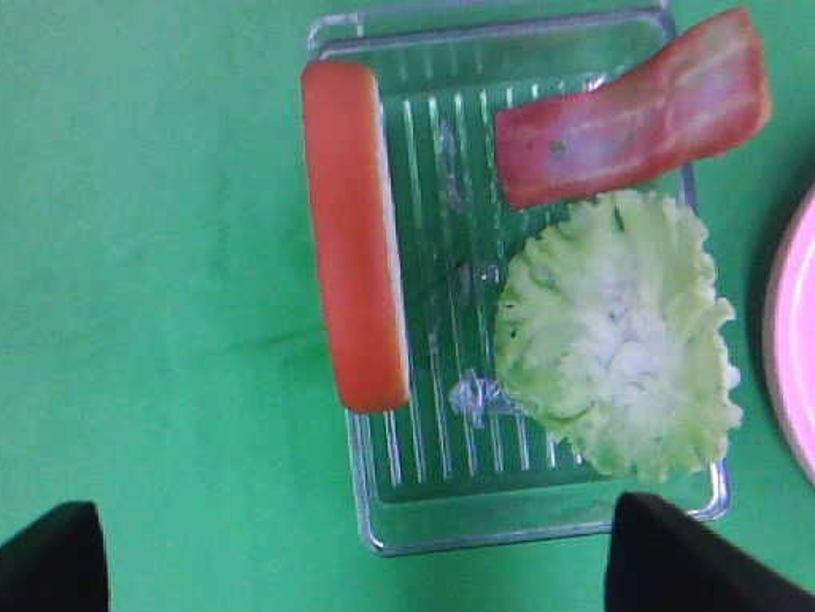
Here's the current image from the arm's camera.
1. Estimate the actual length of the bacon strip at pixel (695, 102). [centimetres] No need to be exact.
11 centimetres end to end.
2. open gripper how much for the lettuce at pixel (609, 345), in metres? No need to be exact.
About 0.09 metres.
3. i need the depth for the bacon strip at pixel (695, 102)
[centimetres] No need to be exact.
Estimated at 27 centimetres.
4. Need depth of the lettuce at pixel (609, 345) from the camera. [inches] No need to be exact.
Around 13 inches.
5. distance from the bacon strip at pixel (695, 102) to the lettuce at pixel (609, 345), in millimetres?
About 99 millimetres.
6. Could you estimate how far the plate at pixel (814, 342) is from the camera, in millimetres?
I'd say 322 millimetres.
